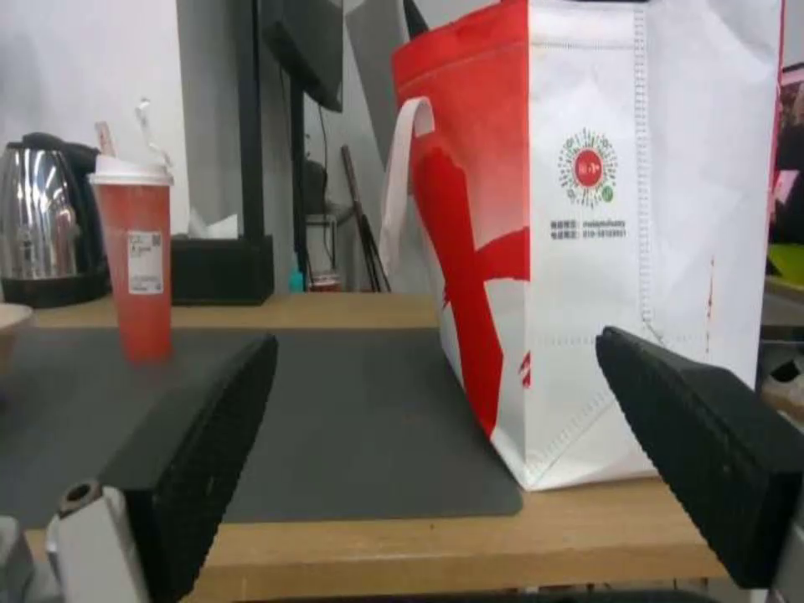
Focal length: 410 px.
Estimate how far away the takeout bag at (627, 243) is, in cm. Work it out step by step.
True size ≈ 30.3 cm
Edge pixels: (380, 236), (765, 248)
Size in the image = √((765 − 380)² + (248 − 236)²) = 385 px
Depth = focal length × true size ÷ size in the image = 410 × 30.3 ÷ 385 = 32.3 cm
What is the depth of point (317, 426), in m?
0.39
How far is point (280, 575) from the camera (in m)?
0.23
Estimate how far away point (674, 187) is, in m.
0.30
